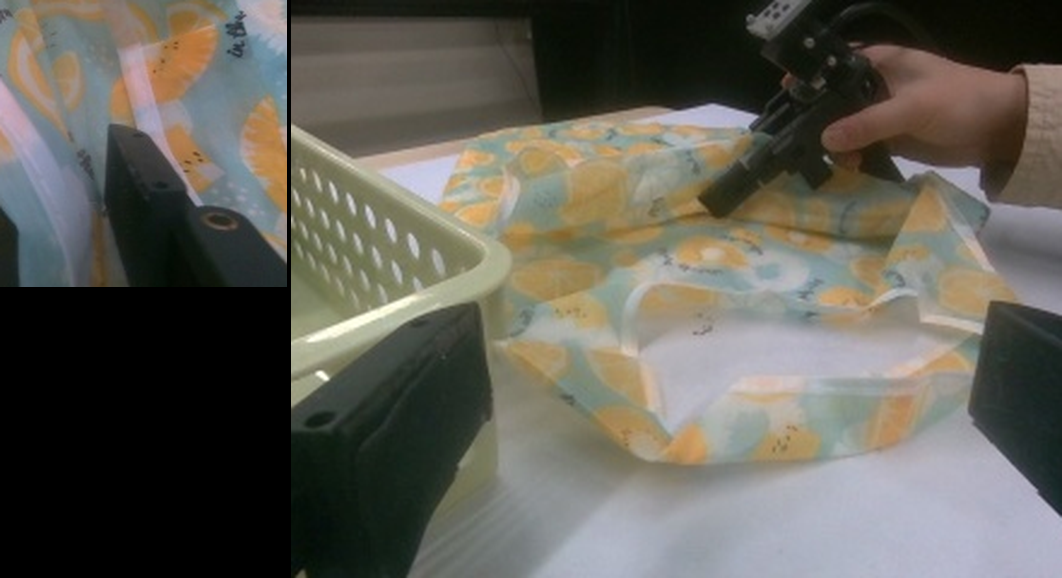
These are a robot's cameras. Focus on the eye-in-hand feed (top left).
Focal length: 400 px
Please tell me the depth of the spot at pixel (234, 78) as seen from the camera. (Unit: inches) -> 4.8 in
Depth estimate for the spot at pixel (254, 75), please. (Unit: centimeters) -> 12.4 cm
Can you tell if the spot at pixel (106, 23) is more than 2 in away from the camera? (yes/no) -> yes
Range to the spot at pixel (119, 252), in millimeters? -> 85 mm
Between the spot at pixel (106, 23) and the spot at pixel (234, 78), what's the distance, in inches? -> 1.6 in
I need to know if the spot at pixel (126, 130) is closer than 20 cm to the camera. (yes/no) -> yes
